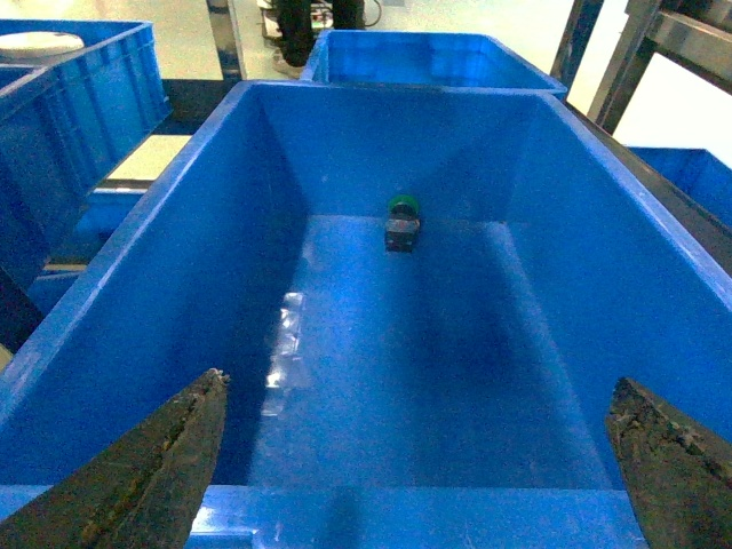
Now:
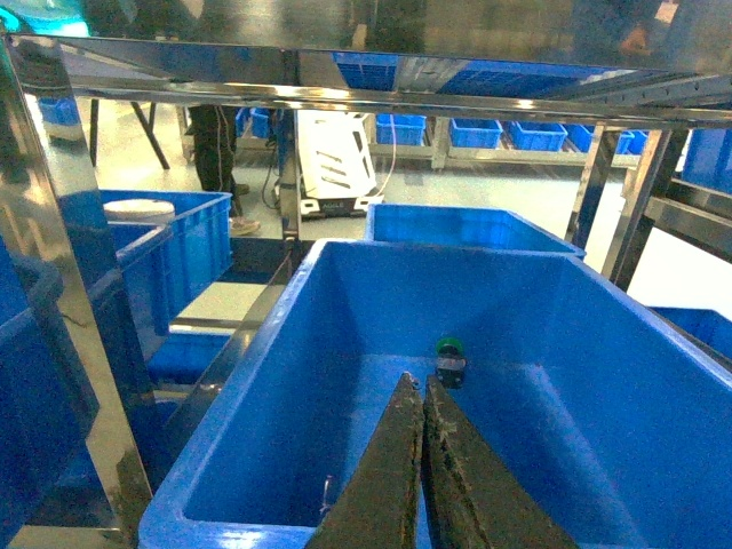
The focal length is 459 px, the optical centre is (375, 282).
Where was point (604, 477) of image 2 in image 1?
[552, 343]
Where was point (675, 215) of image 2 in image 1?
[683, 36]
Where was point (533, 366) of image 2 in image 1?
[496, 223]
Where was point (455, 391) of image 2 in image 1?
[406, 254]
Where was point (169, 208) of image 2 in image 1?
[77, 43]
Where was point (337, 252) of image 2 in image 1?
[267, 98]
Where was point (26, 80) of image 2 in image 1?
out of view
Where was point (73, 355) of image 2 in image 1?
out of view
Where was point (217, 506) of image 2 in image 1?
[65, 432]
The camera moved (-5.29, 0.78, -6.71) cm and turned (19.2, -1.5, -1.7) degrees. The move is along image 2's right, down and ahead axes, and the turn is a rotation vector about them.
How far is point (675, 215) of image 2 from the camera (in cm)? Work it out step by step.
Match in image 1: (683, 36)
Lens distortion: small
Corrected for the turn = (683, 36) rotated by (-19.2, 1.5, 1.7) degrees = (671, 215)
Shift in x = 671 - 675 = -4 px, too small to triangulate
Estimated depth ≈ 89.6 cm
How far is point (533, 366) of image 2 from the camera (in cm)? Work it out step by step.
Match in image 1: (496, 223)
Lens distortion: small
Corrected for the turn = (496, 223) rotated by (-19.2, 1.5, 1.7) degrees = (510, 383)
Shift in x = 510 - 533 = -23 px
Pixels from centre = 510 - 375 = 135 px
Depth = (focal length · move right - pixels from centre · move ahead) / shift = (459 · (-5.29) - 135 · (-6.71)) / (-23) = (-2428.11 - (-905.85)) / (-23) = -1522.26 / (-23) = 66.2 cm
